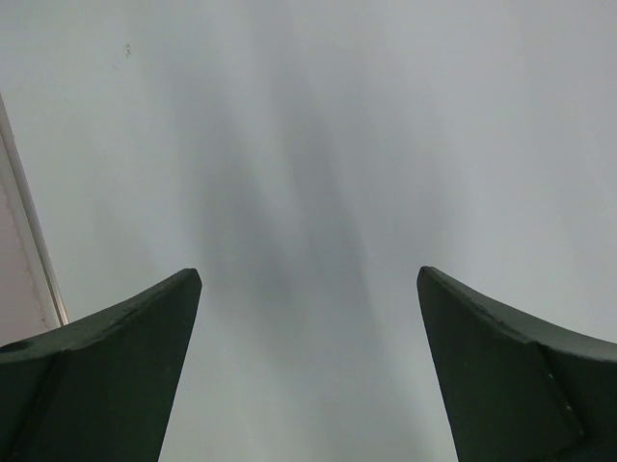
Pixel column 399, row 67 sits 20 cm from the camera.
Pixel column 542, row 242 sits 19 cm from the camera.
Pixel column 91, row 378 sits 8 cm from the camera.
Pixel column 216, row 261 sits 23 cm from the camera.
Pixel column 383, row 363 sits 22 cm from the camera.
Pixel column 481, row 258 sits 20 cm from the camera.
